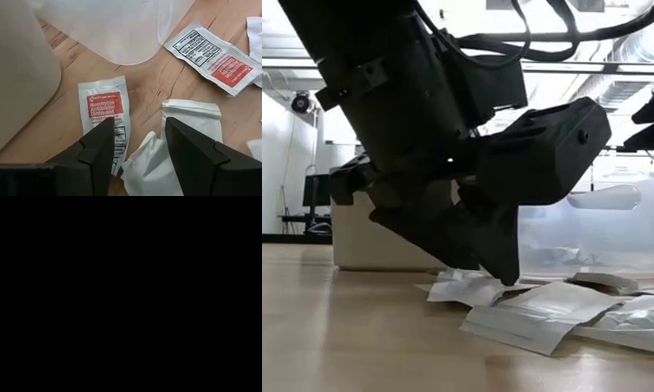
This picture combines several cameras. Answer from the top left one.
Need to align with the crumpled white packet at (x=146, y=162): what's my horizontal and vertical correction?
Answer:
Right 0.2 cm and down 1.3 cm.
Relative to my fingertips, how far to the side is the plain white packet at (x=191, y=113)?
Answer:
Right 3.0 cm.
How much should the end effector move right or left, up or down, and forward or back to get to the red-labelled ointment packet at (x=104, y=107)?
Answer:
Left 2.2 cm, up 0.9 cm and forward 0.8 cm.
